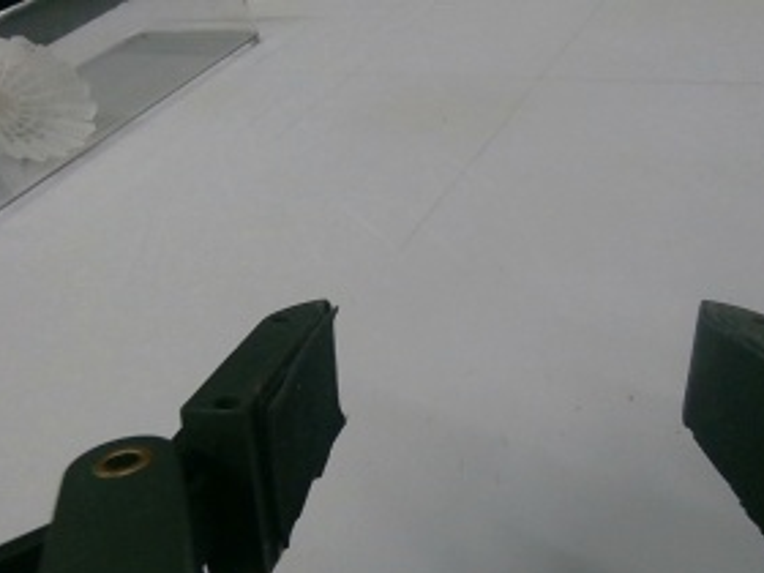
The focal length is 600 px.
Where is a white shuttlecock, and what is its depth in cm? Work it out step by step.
Position in the image: (9, 94)
Endpoints: (4, 151), (14, 40)
Size in pixels = sqrt((14 - 4)^2 + (151 - 40)^2) = 111 px
True size: about 6.4 cm
Depth = focal length * true size / size in pixels = 600 * 6.4 / 111 = 34.6 cm
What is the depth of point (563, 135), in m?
0.252
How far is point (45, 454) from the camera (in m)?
0.185
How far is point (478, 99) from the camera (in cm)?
29.0
